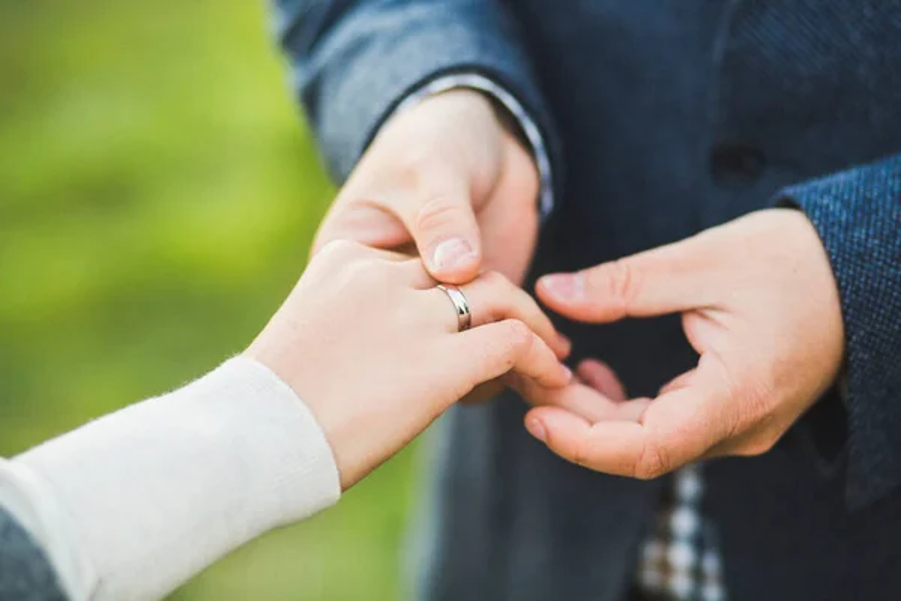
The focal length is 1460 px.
Can you tell how far the shirt cuff at (512, 108) is from the camera? (Unit: centimeters)
About 58.0 cm

